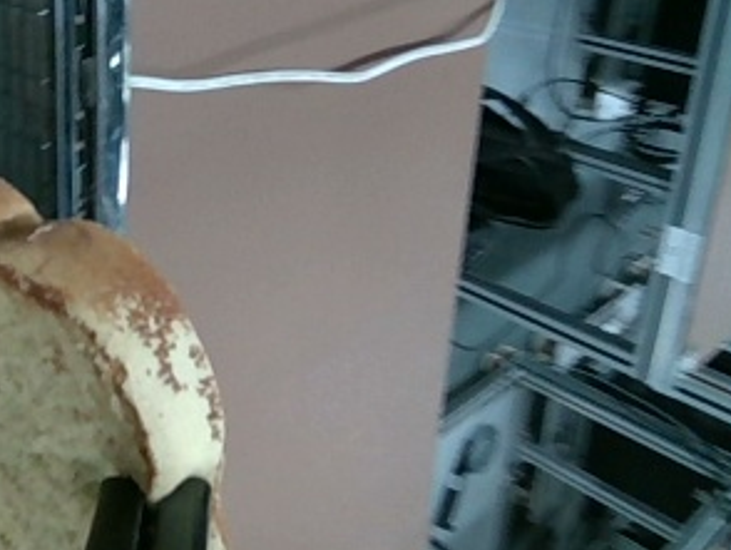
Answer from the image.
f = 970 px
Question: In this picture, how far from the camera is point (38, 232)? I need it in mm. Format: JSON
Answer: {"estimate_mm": 156}

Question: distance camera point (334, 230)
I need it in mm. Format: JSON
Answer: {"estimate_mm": 769}

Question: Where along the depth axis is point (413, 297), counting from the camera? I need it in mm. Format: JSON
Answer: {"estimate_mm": 899}

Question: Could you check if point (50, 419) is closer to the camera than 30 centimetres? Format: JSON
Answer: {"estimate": true}

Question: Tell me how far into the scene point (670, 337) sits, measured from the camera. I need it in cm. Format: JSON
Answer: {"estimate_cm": 154.8}

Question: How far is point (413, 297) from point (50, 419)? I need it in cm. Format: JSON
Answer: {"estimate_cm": 75.5}

